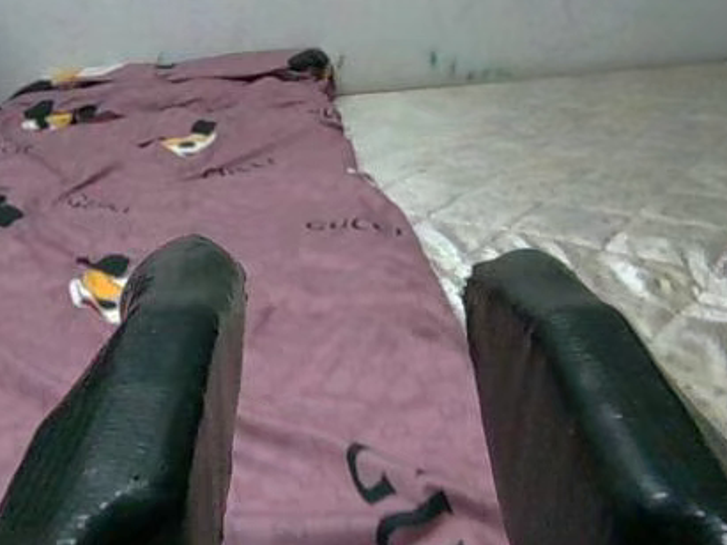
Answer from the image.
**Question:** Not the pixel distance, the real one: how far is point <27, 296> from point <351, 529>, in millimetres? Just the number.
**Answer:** 416

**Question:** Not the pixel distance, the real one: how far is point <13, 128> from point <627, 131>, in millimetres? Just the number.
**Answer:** 964

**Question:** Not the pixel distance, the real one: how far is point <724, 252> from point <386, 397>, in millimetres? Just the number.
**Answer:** 421

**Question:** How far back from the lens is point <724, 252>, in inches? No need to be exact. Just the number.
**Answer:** 28

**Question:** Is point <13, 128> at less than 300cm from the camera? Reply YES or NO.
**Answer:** YES

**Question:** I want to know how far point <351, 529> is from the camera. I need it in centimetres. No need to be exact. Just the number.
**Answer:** 37

